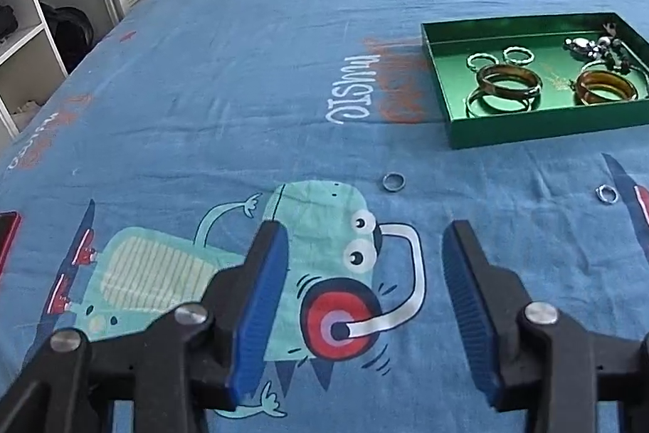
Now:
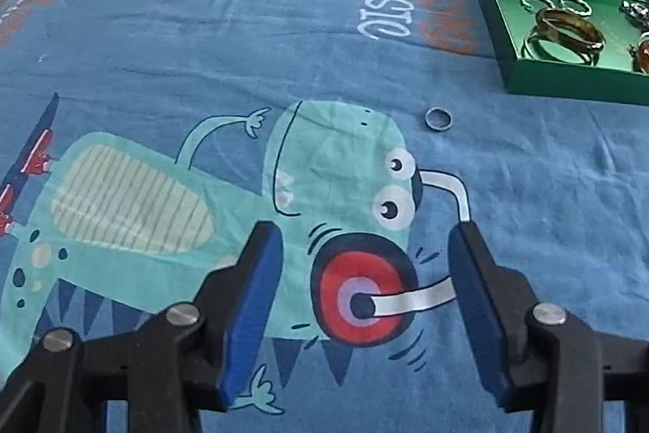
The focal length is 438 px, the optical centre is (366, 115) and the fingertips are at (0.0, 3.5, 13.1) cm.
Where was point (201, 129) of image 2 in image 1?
[210, 216]
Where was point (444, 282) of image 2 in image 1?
[402, 306]
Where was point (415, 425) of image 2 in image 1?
[387, 417]
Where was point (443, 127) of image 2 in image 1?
[398, 187]
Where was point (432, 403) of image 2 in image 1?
[398, 399]
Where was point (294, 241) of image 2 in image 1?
[286, 290]
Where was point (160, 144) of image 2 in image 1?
[180, 231]
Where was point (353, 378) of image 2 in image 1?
[335, 385]
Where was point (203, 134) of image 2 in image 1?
[212, 220]
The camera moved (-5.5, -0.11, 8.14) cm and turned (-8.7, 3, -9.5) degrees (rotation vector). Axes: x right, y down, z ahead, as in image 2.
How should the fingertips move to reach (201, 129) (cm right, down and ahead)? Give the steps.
In image 1: (210, 216)
Lens distortion: too large to triangulate
Depth: about 31.2 cm
Right of the camera: about -12.4 cm
Down from the camera: about 1.1 cm
Offset = (right, down, depth) - fingertips = (-12.4, 1.1, 31.2) - (0.0, 3.5, 13.1) = (-12.4, -2.4, 18.1) cm
Between the fingers? no
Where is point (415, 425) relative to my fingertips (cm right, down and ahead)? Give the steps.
In image 1: (387, 417)
Lens distortion: large, but it has little effect on this depth
Corrected for the turn = (387, 417) rotated by (8.7, -3, 9.5) degrees = (323, 326)
Disparity in y = 326 - 425 = -99 px
Pixels from centre = 326 - 115 = 211 px
Depth = (focal length * move down - pixels from centre * move ahead) / disparity = (438 * (-0.11) - 211 * 8.14) / (-99) = (-48.18 - 1717.54) / (-99) = -1765.72 / (-99) = 17.8 cm
Right of the camera: about 2.5 cm
Down from the camera: about 15.5 cm
Offset = (right, down, depth) - fingertips = (2.5, 15.5, 17.8) - (0.0, 3.5, 13.1) = (2.5, 12.0, 4.7) cm
Between the fingers? no
